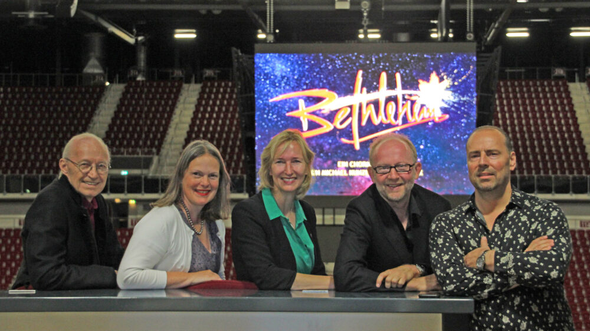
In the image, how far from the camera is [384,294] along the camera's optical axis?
216 cm

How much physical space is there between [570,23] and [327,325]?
18.2 m

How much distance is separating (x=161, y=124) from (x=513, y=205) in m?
14.9

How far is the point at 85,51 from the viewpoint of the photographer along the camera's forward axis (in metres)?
18.5

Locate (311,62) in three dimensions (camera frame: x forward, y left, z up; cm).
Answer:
(740, -19, 119)

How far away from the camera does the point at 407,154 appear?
253cm

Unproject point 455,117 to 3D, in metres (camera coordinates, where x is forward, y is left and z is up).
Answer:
(7.44, -1.85, 0.55)

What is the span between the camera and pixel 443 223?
2.32 m

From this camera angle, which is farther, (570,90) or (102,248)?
(570,90)

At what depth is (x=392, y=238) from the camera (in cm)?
259

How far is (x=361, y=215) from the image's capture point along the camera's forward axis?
2604 mm

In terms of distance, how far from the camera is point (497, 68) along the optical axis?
290 inches

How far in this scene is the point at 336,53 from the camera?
7.43 metres

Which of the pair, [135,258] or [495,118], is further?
[495,118]

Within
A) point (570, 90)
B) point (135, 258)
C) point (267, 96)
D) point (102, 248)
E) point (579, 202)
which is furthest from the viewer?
point (570, 90)

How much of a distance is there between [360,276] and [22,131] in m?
15.7

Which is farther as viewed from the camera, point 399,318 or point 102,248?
point 102,248

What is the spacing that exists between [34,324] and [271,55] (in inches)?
219

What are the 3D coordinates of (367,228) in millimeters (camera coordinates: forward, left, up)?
(2590, -289, -254)

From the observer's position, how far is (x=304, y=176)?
2.77 metres

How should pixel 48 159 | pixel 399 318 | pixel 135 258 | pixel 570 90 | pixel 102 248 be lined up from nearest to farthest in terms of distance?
pixel 399 318
pixel 135 258
pixel 102 248
pixel 48 159
pixel 570 90

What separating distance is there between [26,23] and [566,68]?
1559cm

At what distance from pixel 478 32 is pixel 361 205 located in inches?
684
